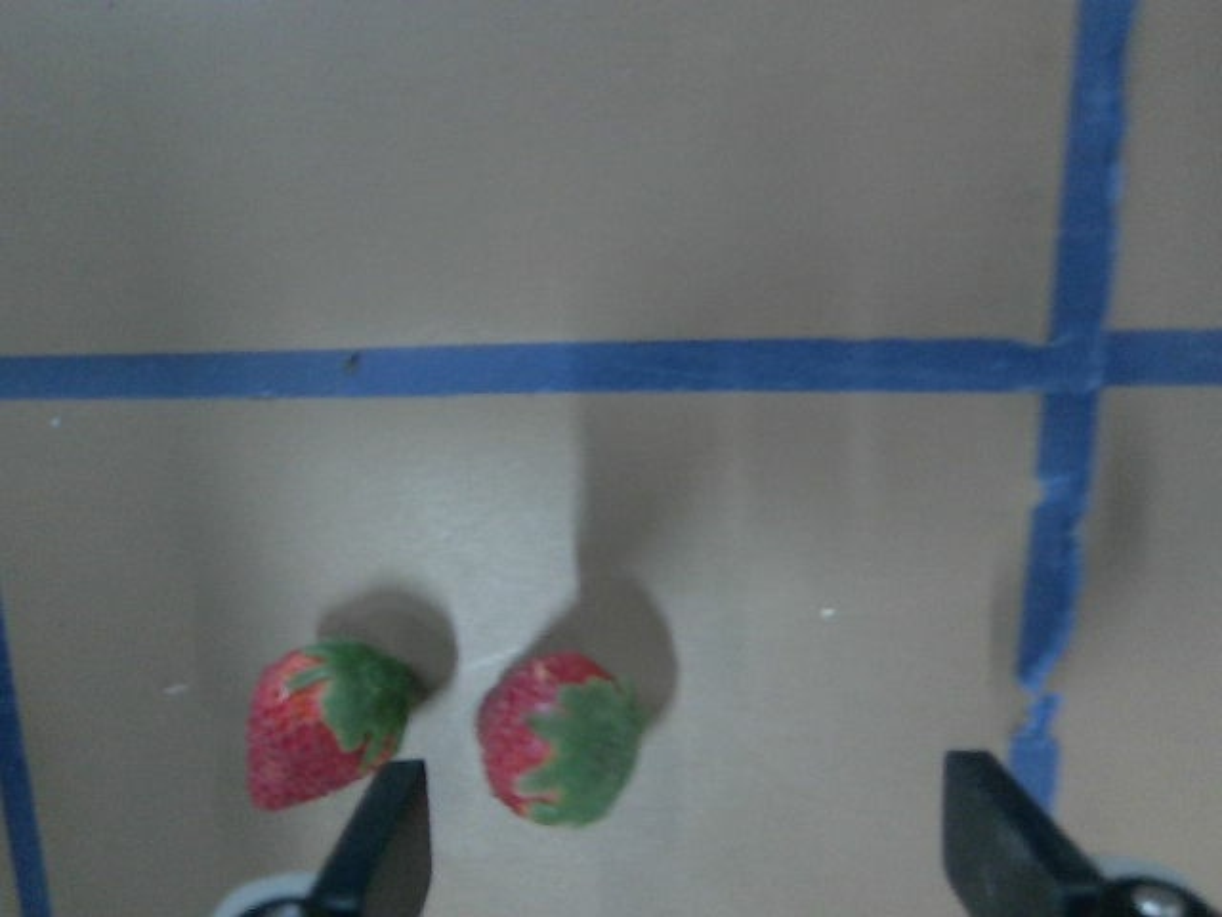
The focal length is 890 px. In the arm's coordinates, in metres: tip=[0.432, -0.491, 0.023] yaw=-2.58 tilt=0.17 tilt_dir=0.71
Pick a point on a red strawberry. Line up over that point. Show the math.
Red strawberry: pixel (558, 725)
Going straight down, the gripper lands at: (693, 727)
Offset right in the image ~ -0.022 m
Offset up in the image ~ 0.010 m
Image right, in the arm's axes = (cos(yaw), sin(yaw)) = (cos(-2.58), sin(-2.58)) = (-0.846, -0.533)
Image up, in the arm's axes = (-sin(yaw), cos(yaw)) = (0.533, -0.846)
Move = offset right * image right + offset up * image up = -0.022 * (-0.846, -0.533) + 0.010 * (0.533, -0.846) = (0.024, 0.003) m
New position = tip + move = (0.432, -0.491) + (0.024, 0.003) = (0.456, -0.488) m
Distance to move = sqrt(0.024**2 + 0.003**2) = 0.024 m
Lined up already (within 0.02 m)? 0.024 >= 0.02, so no
